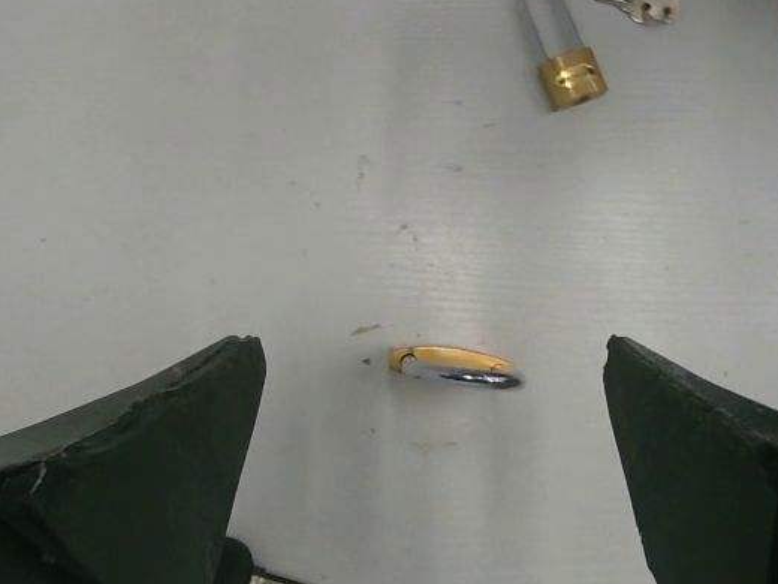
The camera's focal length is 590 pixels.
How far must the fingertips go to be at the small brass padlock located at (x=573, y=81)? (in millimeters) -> 216
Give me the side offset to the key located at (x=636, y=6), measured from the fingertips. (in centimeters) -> 11 right
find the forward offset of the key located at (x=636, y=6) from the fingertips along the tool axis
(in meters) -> 0.24
